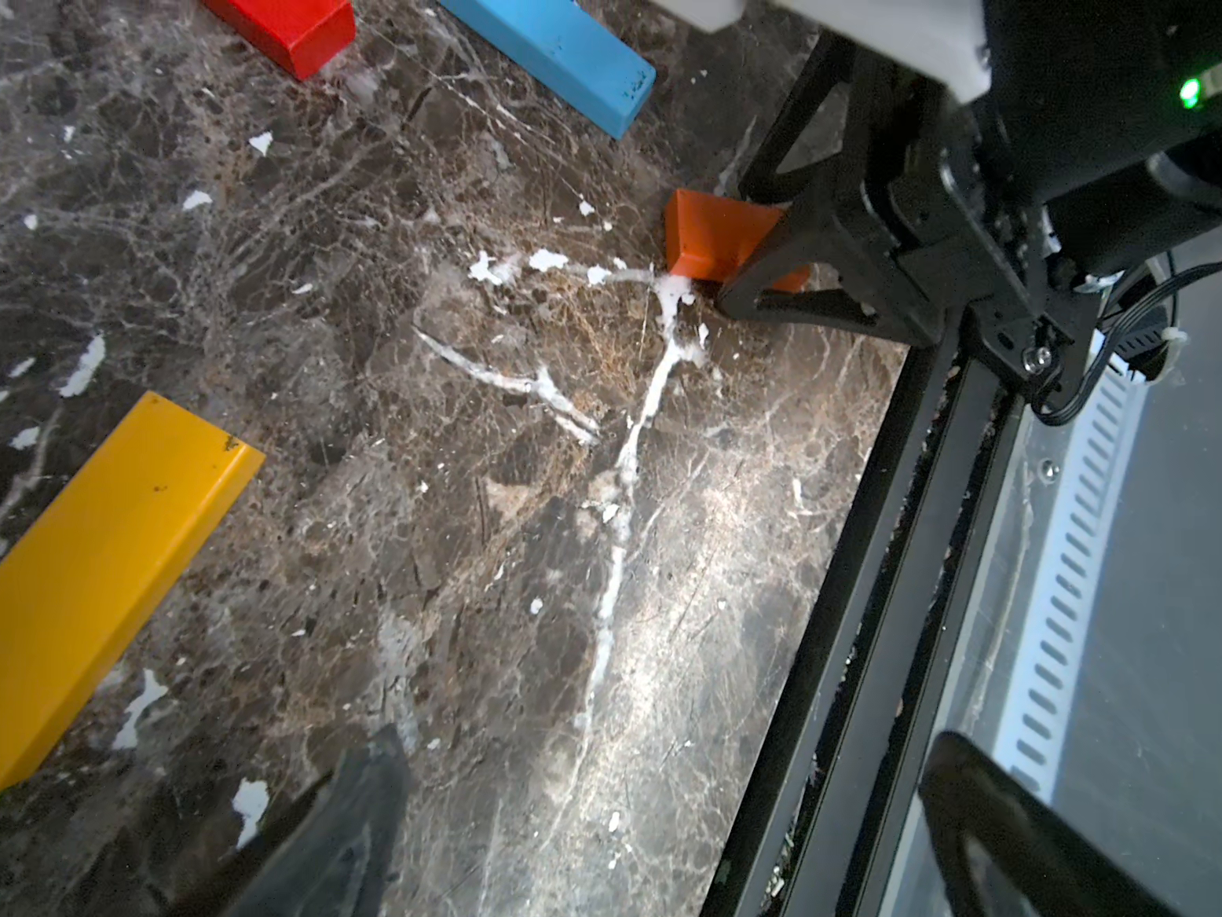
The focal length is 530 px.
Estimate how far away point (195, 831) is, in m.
0.142
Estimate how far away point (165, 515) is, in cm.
14.1
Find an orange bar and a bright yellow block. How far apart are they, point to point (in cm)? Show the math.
Orange bar: at (716, 227), depth ≈ 21.6 cm
Bright yellow block: at (172, 456), depth ≈ 14.3 cm
Gap in the image plane ≈ 17.9 cm
Depth gap = 21.6 − 14.3 = 7.3 cm
Total distance = √(gap in the image plane² + depth gap²) = √(17.9² + 7.3²) = 19.3 cm
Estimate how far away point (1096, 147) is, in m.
0.130
